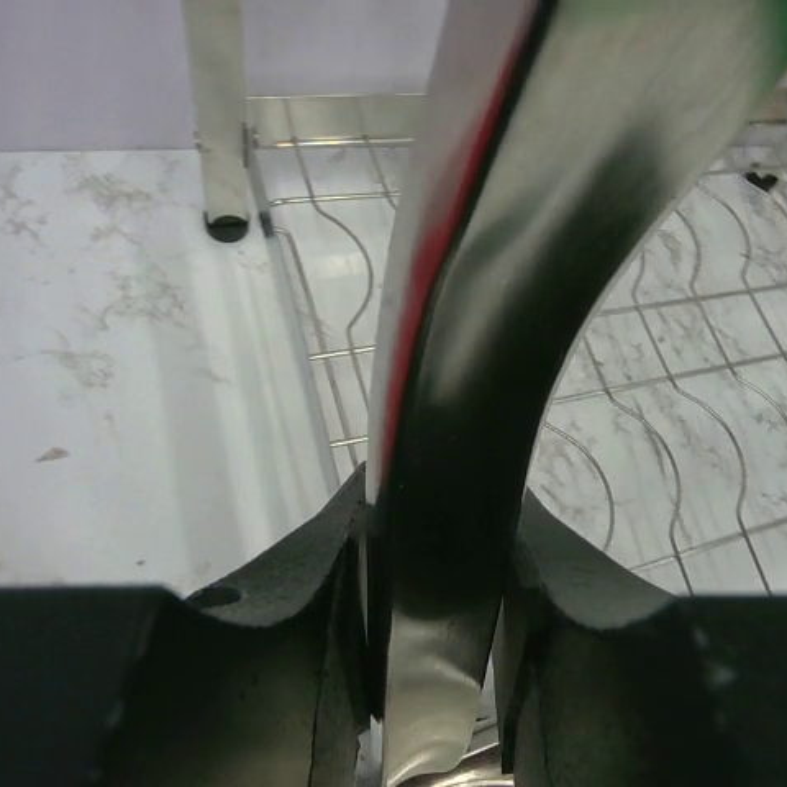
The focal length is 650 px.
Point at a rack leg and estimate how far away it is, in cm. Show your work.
Pixel: (222, 81)
Endpoints: (198, 122), (243, 118)
Size in pixels = √((243 − 198)² + (122 − 118)²) = 45 px
Real size ≈ 1.9 cm
Distance from the camera = focal length × real size ÷ size in pixels = 650 × 1.9 ÷ 45 = 27.4 cm
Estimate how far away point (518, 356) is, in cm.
6.9
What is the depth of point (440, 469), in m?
0.078
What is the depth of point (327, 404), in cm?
32.1
